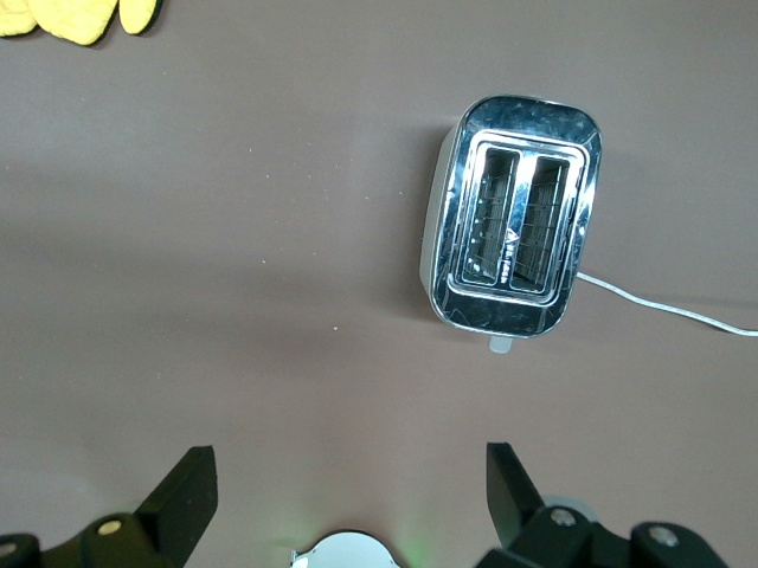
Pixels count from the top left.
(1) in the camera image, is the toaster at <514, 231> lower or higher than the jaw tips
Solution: In the camera image, the toaster at <514, 231> appears higher than the jaw tips.
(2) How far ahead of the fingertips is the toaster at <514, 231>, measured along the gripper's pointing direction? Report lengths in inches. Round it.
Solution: Still 13 in.
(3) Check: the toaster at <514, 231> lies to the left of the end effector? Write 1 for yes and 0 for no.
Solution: 0
